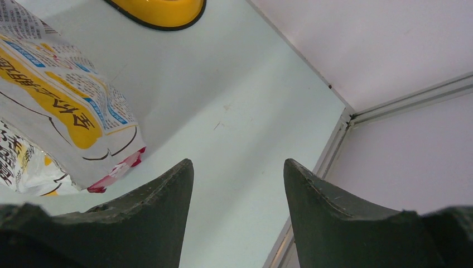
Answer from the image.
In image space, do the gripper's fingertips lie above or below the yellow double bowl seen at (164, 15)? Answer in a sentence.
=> In the picture, the gripper's fingertips are below the yellow double bowl seen at (164, 15).
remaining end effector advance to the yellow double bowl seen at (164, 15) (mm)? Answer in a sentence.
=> Projected onto the approach axis, the distance from the fingertips to the yellow double bowl seen at (164, 15) comes to 404 mm.
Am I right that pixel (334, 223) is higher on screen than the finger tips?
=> No.
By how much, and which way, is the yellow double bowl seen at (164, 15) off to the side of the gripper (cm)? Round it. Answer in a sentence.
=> Taken left-right from the claw, the yellow double bowl seen at (164, 15) is located 15 cm left.
